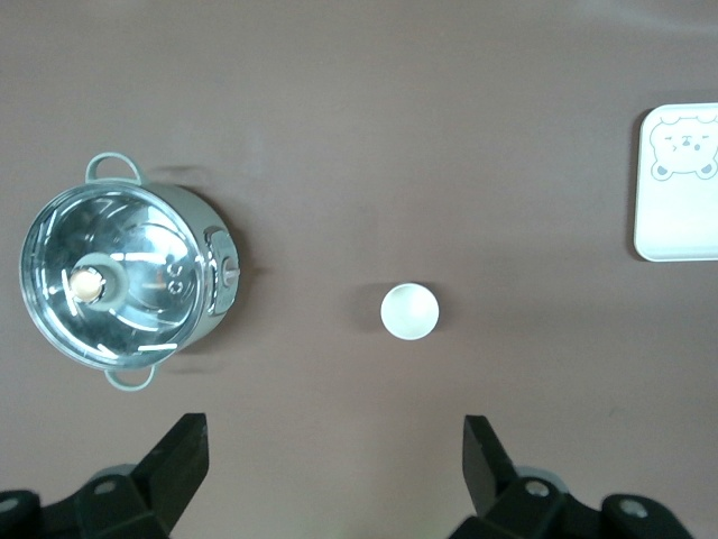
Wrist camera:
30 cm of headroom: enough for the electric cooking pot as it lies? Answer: yes
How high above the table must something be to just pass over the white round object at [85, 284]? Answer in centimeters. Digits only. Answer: 19.1
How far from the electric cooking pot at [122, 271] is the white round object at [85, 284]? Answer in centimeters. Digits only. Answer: 4.1
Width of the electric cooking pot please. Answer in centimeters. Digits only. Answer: 26.7
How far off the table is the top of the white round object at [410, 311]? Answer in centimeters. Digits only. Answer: 8.6
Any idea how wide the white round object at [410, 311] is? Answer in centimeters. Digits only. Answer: 7.7
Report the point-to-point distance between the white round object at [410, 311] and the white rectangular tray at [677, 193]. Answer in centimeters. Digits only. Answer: 42.9
